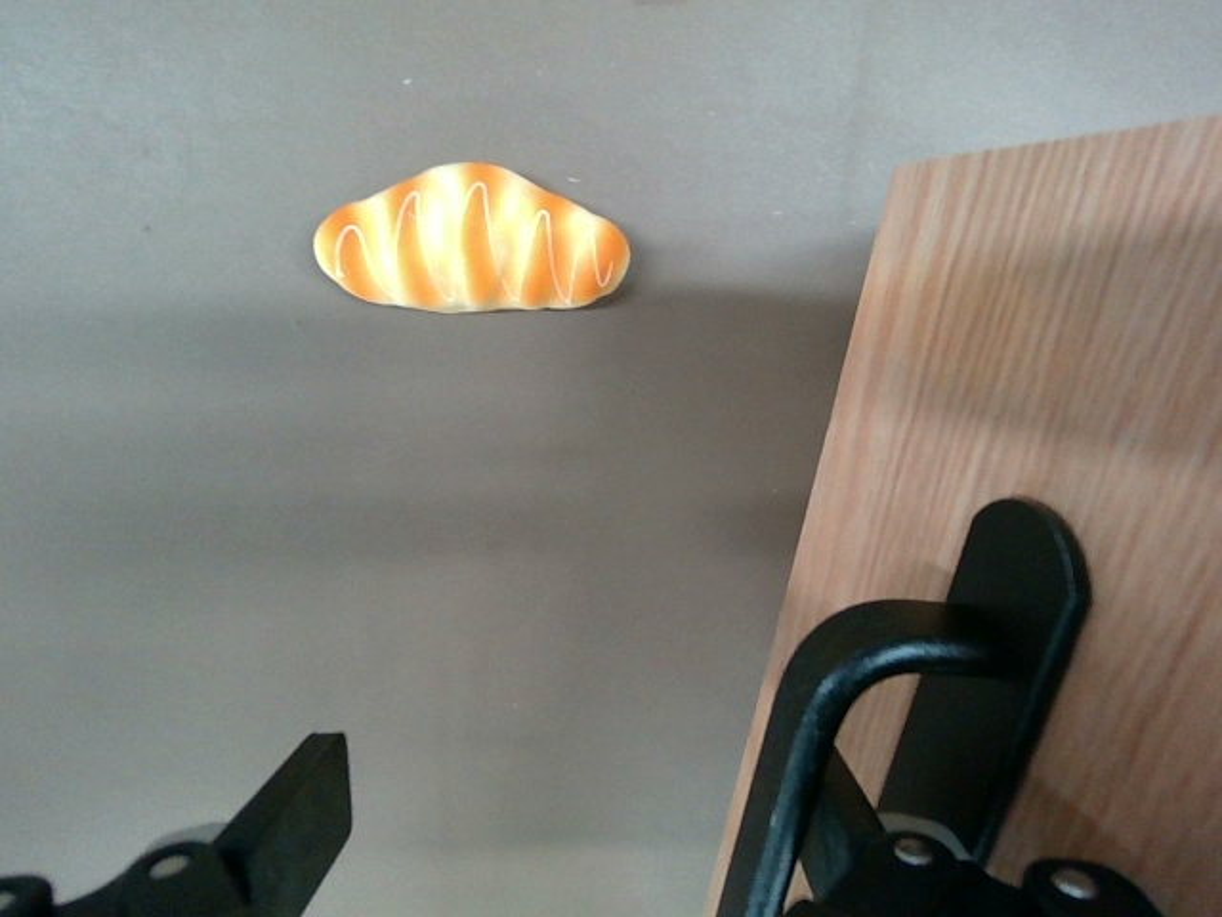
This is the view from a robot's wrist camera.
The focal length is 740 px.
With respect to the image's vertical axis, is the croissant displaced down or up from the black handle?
up

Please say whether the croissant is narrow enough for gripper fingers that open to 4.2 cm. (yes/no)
No.

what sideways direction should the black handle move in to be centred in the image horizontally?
left

